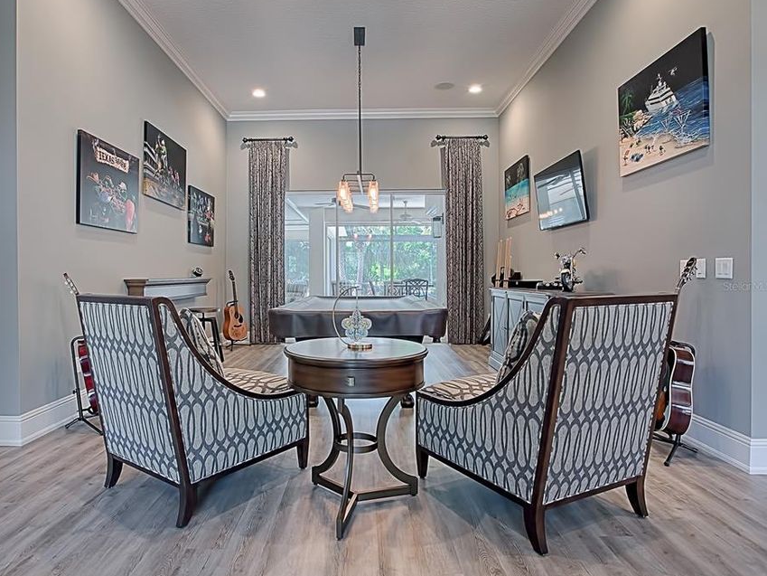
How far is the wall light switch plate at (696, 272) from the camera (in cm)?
288.3
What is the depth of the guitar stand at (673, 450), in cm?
291.2
